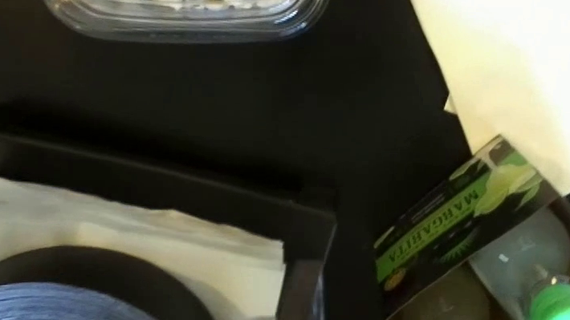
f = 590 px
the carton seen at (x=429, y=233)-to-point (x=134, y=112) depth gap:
0.06 metres
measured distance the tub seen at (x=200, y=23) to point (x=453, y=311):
0.20 metres
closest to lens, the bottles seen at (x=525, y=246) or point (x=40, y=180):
the bottles seen at (x=525, y=246)
